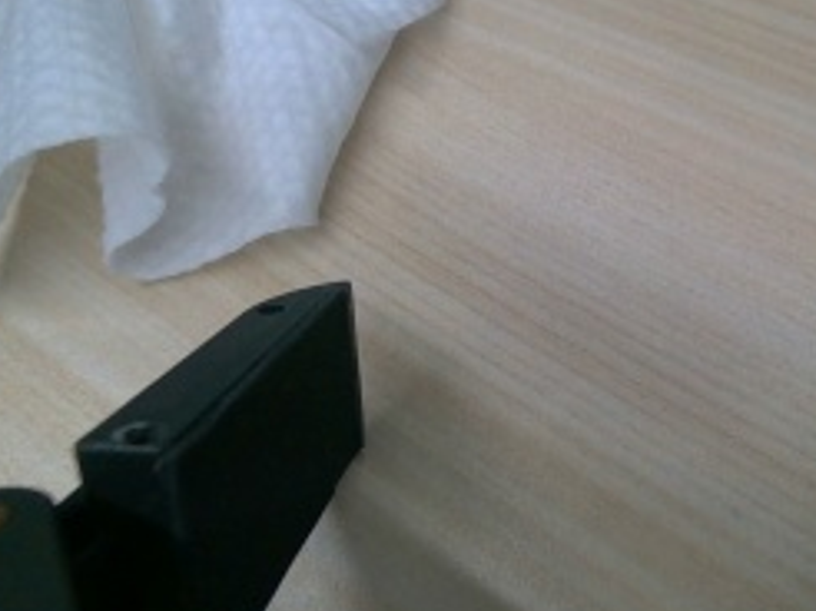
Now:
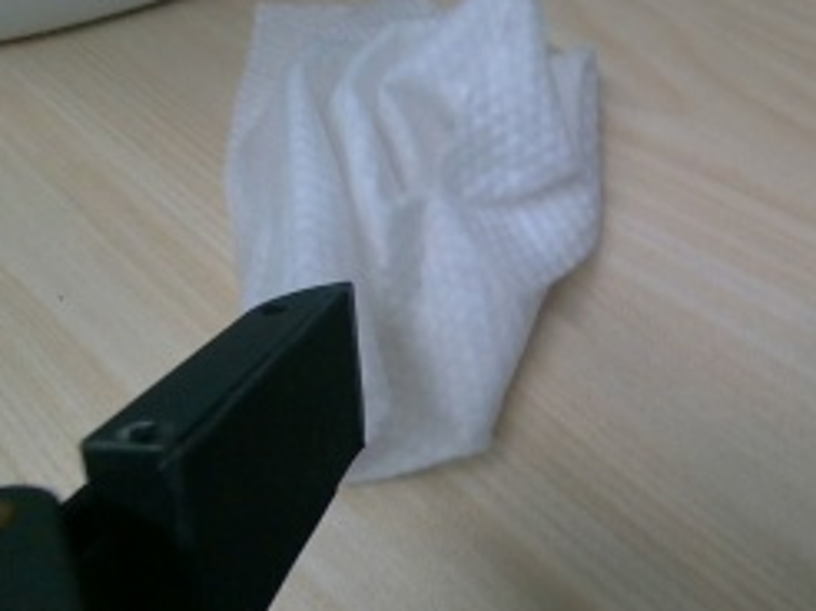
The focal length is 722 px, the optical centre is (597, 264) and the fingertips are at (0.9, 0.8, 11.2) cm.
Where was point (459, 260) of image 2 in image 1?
[265, 14]
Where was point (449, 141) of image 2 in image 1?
out of view
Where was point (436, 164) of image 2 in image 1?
out of view
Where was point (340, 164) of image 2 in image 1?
out of view
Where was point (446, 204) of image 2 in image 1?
out of view
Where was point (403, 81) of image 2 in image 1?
out of view
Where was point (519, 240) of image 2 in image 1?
out of view
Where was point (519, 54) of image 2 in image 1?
out of view
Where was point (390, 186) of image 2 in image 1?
out of view
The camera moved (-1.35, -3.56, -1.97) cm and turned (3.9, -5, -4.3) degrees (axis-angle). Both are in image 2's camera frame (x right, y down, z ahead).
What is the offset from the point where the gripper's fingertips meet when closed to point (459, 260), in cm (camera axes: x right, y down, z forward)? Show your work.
Same point in image 1: (265, 14)
Lens distortion: small
Corrected for the turn = (265, 14) rotated by (-3.9, 5, 4.3) degrees = (361, 55)
Shift in y = 55 - 260 = -205 px
Pixels from centre = 55 - 264 = -209 px
Depth = (focal length * move down - pixels from centre * move ahead) / shift = (722 * (-3.56) - (-209) * (-1.97)) / (-205) = (-2570.32 - 411.73) / (-205) = -2982.05 / (-205) = 14.5 cm
Right of the camera = (x - centre x) * depth / focal length = (459 - 597) * 14.5 / 722 = -2.8 cm
Down from the camera = (y - centre y) * depth / focal length = (260 - 264) * 14.5 / 722 = -0.1 cm
From the fingertips = (right, down, depth) - fingertips = (-2.8, -0.1, 14.5) - (0.9, 0.8, 11.2) = (-3.7, -0.9, 3.3) cm
Would the fingertips close on that exact spot? no
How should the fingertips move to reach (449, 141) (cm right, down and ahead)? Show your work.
Same point in image 1: out of view, so can't triangulate
Estimated depth ≈ 15.0 cm
Right of the camera = (x - centre x) * depth / focal length = (449 - 597) * 15.0 / 722 = -3.1 cm
Down from the camera = (y - centre y) * depth / focal length = (141 - 264) * 15.0 / 722 = -2.6 cm
From the fingertips = (right, down, depth) - fingertips = (-3.1, -2.6, 15.0) - (0.9, 0.8, 11.2) = (-4.0, -3.4, 3.8) cm
Would the fingertips close on that exact spot? no
